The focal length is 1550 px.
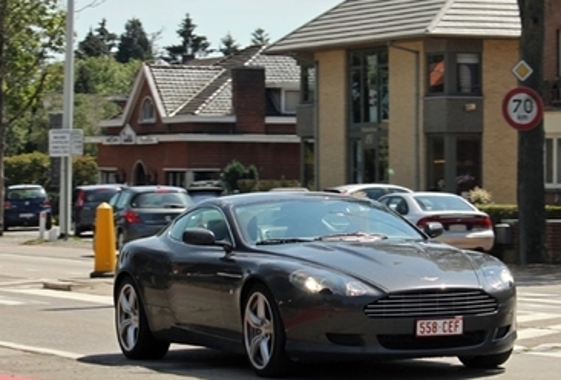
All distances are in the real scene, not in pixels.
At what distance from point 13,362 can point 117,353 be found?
134 cm

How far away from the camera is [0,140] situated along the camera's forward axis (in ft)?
192

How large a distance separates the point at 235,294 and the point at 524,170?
18.3 meters

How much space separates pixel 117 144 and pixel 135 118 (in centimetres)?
177

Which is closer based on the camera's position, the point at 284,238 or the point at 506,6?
the point at 284,238

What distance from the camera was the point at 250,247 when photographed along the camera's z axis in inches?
502

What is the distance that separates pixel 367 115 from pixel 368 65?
1790 mm

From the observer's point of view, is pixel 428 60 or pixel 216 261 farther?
pixel 428 60

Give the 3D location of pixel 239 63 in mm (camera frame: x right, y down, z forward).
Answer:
(-2014, -6285, 77599)

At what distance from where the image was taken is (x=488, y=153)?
2038 inches

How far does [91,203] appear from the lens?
49486 mm

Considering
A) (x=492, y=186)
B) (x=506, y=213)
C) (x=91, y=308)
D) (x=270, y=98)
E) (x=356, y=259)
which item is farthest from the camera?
(x=270, y=98)

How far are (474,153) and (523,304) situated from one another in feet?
108

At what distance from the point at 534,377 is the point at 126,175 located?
6533 centimetres

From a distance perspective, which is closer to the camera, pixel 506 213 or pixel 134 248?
pixel 134 248

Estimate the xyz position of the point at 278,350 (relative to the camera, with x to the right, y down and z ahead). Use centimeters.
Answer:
(-2, 122, 1185)

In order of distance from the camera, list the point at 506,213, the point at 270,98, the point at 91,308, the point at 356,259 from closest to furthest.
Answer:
the point at 356,259 → the point at 91,308 → the point at 506,213 → the point at 270,98

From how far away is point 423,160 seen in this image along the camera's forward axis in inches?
2043

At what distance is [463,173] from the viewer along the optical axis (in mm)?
51526

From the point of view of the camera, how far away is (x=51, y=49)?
5982 cm

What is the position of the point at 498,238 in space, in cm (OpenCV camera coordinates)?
(436, 96, 3088)

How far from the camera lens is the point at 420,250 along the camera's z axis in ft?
40.7

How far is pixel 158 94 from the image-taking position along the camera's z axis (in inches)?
2959
